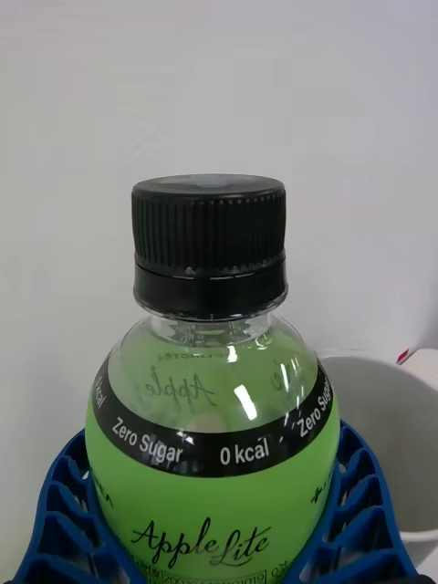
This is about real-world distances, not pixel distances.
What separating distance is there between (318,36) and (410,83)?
14.2 centimetres

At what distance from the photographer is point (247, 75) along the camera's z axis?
1.047ft

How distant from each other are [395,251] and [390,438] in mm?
255

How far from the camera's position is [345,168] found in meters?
0.395

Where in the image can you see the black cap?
(210, 232)

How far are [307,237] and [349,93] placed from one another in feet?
0.509

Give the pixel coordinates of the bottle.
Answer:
(215,402)

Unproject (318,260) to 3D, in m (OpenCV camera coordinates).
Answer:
(0.119, -0.039, 0.421)

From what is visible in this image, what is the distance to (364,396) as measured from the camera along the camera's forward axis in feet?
1.437

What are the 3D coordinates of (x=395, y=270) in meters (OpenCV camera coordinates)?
(0.267, -0.035, 0.535)

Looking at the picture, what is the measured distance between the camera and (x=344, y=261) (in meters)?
0.445

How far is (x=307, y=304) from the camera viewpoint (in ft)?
1.454

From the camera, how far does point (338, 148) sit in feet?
1.259

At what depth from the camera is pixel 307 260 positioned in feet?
1.350

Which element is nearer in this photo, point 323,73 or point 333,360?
point 323,73

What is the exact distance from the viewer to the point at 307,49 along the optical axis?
33.9 cm

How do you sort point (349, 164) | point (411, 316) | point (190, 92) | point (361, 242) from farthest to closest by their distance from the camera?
point (411, 316), point (361, 242), point (349, 164), point (190, 92)

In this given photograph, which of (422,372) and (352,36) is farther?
(422,372)

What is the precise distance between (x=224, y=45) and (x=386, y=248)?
1.096 feet
